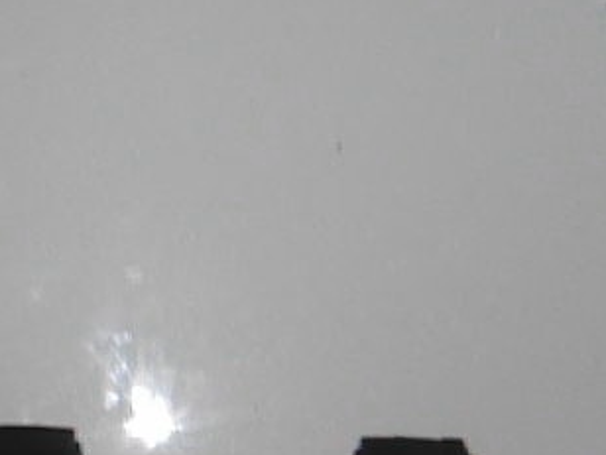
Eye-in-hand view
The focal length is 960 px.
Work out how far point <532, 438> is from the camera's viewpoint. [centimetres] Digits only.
36.4
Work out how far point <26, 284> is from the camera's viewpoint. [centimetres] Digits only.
41.0
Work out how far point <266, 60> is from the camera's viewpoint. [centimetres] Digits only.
49.4
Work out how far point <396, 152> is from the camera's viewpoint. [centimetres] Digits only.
45.3
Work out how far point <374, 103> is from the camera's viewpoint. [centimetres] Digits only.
47.2
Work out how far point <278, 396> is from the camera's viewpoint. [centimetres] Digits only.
37.5
